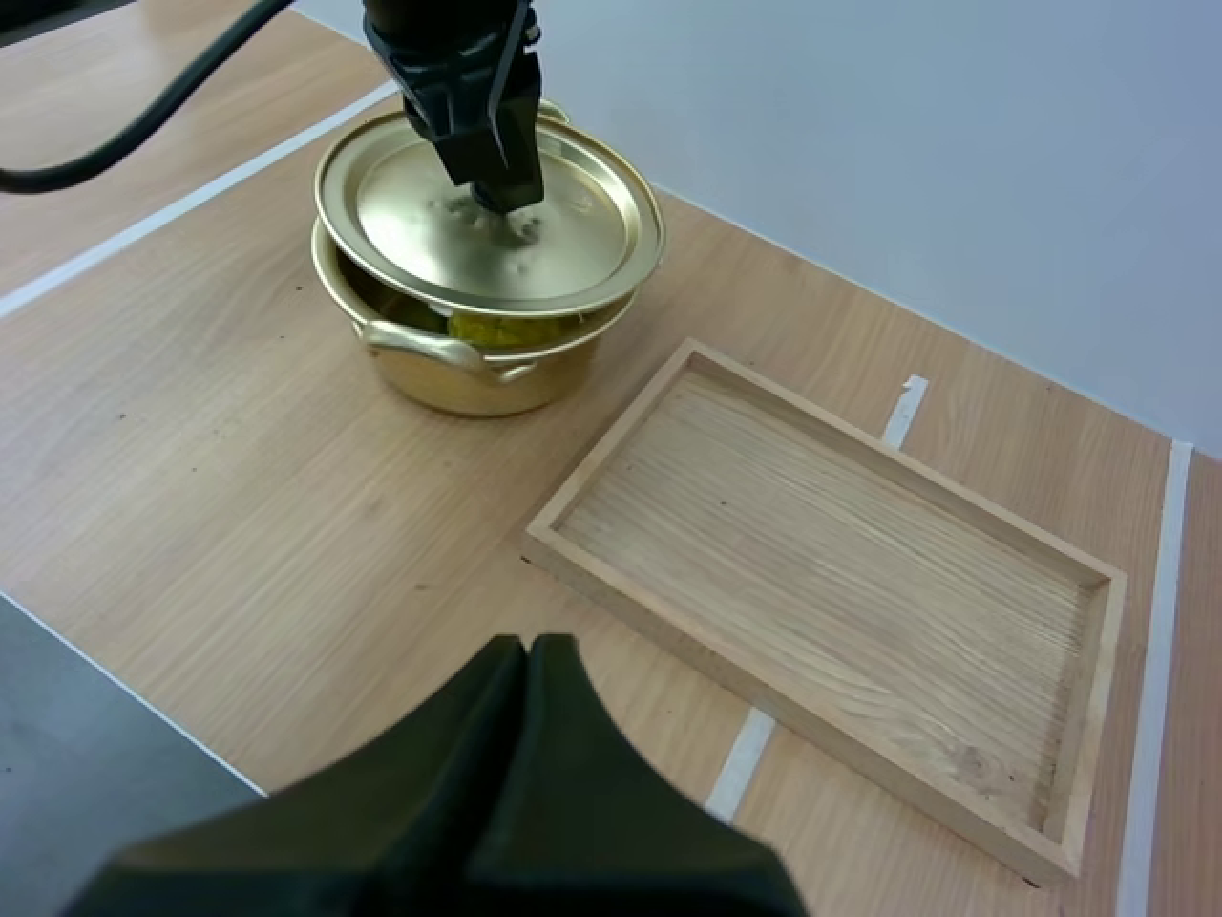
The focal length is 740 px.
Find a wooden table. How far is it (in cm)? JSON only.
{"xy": [231, 480], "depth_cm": 35.9}
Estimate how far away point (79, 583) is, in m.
0.32
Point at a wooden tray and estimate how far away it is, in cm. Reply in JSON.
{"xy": [841, 554], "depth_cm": 37.6}
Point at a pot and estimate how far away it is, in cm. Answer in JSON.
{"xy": [480, 373], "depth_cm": 33.4}
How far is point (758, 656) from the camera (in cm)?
33.8
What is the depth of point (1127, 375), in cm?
46.6
